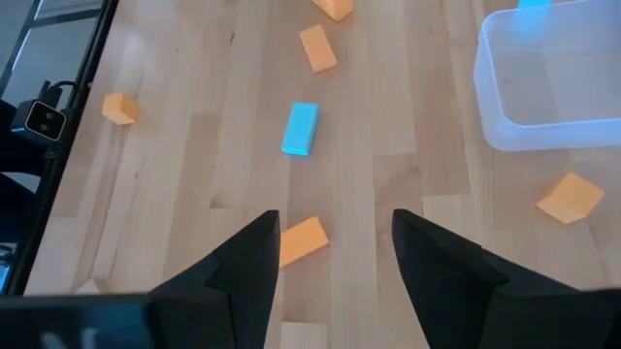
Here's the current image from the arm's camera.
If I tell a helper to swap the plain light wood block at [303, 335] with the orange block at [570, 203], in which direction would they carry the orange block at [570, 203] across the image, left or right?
left

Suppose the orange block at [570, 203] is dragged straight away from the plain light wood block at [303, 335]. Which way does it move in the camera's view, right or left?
right

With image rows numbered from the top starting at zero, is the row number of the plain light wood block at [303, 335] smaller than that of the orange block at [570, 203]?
no

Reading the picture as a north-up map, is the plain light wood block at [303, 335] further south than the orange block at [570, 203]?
yes

